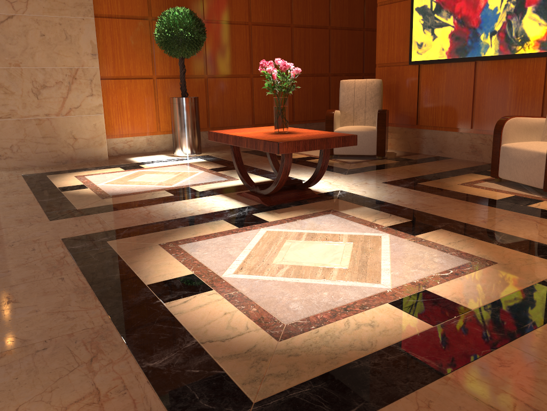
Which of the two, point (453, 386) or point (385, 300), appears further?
point (385, 300)

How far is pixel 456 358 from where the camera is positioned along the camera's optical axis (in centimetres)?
161

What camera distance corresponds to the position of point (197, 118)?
21.3ft

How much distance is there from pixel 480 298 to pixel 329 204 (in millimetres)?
1742

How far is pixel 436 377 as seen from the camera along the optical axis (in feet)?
4.96

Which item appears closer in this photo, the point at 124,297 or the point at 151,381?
the point at 151,381

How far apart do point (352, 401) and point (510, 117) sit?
11.8 feet

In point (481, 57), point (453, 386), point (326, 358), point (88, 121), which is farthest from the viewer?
point (88, 121)

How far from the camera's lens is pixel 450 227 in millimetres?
3043

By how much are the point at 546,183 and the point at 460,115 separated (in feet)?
6.46

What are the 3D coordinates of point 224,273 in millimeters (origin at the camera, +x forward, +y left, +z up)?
(2395, 247, -438)

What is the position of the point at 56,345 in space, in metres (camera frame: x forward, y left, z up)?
(1.76, 0.81, -0.59)

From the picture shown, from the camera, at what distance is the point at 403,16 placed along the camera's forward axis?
6061mm

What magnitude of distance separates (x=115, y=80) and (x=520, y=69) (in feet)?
16.4

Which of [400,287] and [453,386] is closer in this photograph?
[453,386]

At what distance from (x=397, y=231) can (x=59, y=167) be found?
4.45 m

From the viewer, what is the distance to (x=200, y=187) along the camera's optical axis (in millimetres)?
4436

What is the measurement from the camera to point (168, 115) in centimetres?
698

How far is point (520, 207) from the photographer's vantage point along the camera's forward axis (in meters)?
3.47

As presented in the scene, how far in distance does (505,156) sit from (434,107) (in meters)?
1.83

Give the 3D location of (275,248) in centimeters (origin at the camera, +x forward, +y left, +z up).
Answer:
(274, -1, -36)

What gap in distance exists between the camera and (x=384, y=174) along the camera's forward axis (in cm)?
487

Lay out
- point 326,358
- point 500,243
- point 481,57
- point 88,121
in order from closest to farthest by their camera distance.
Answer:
point 326,358, point 500,243, point 481,57, point 88,121
